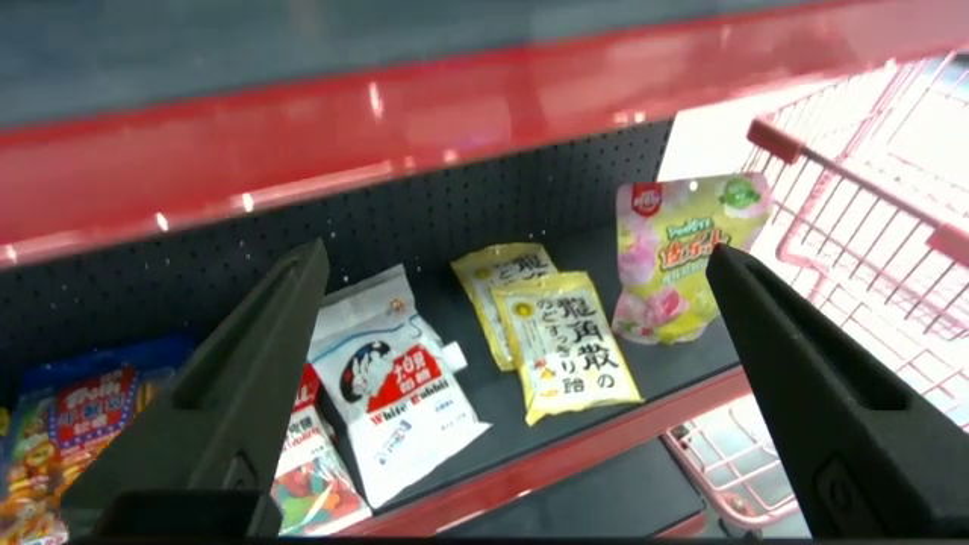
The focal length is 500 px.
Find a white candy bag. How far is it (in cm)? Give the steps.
Position in the image: (379, 356)
Edges: (337, 408), (452, 354)
Apparent size = sqrt((452 - 337)^2 + (408 - 354)^2) = 127 px
Actual size ≈ 13.4 cm
Depth = focal length * actual size / apparent size = 500 * 13.4 / 127 = 52.8 cm
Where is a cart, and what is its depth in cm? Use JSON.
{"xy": [866, 188], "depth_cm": 49.0}
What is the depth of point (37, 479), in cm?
45.5
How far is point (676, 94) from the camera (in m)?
0.234
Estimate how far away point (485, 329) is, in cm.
61.1
